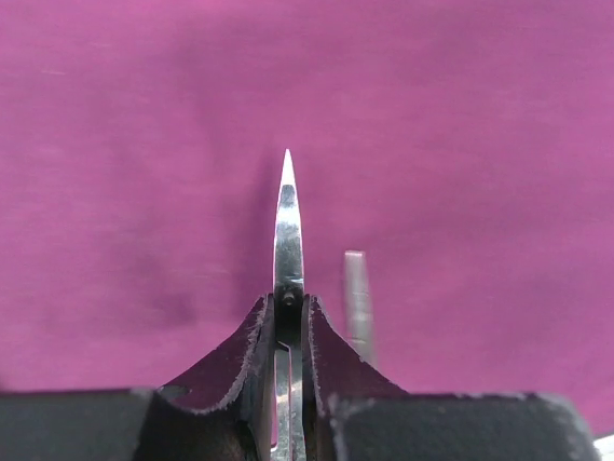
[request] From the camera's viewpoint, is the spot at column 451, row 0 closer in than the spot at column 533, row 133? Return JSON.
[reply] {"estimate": true}
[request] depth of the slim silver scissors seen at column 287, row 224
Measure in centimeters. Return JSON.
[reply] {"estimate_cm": 13.6}
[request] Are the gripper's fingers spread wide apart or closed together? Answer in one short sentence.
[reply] The gripper's fingers are closed together around the metal instrument.
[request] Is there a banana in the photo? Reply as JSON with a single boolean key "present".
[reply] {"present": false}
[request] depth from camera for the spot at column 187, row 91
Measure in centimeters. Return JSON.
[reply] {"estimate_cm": 13.6}
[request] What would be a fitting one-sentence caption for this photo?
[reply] A dark gripper holds a shiny, pointed metal instrument above a magenta surface.
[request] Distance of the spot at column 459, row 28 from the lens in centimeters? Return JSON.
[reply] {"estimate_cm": 14.3}
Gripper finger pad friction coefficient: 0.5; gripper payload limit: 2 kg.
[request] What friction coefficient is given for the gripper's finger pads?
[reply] 0.5
